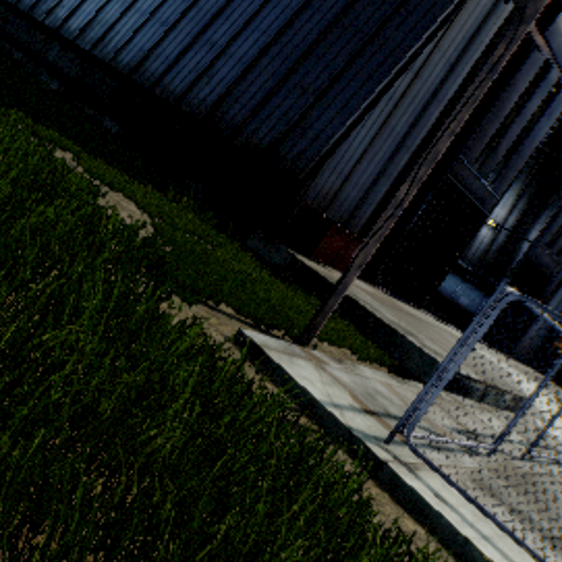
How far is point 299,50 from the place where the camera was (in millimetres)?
19255

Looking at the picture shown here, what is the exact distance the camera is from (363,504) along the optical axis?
528cm

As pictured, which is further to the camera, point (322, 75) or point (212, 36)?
point (212, 36)

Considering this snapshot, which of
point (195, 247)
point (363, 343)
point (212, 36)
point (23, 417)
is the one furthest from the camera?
point (212, 36)

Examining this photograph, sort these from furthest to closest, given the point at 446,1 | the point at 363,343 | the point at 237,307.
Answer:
1. the point at 446,1
2. the point at 363,343
3. the point at 237,307

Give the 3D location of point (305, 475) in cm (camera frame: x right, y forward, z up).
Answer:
(14, 496, -139)

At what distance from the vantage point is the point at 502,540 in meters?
7.22

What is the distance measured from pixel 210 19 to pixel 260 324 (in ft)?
48.9

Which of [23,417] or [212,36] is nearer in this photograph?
[23,417]

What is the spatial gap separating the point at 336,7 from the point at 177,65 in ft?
17.8

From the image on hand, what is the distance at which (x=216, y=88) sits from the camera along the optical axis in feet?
65.7

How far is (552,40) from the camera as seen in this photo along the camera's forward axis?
22425mm

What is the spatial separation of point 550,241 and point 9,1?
1062 inches

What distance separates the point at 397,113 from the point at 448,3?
3.09 meters

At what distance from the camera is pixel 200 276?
10084 mm

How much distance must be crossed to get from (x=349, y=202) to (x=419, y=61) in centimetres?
433

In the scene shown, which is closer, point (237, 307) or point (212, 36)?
point (237, 307)

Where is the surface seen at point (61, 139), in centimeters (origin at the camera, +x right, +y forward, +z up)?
(-472, 1347, 303)

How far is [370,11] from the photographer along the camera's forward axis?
740 inches

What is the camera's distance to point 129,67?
2226 cm

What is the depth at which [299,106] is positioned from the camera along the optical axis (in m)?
18.4

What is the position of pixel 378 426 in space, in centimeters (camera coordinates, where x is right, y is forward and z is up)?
(109, 828, -170)

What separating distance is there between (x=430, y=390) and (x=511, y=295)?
4.41ft
